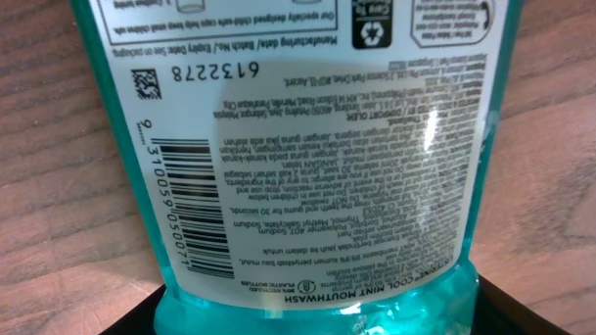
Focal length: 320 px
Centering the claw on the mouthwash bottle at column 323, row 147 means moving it 0.1 inches to the right and 2.1 inches up.
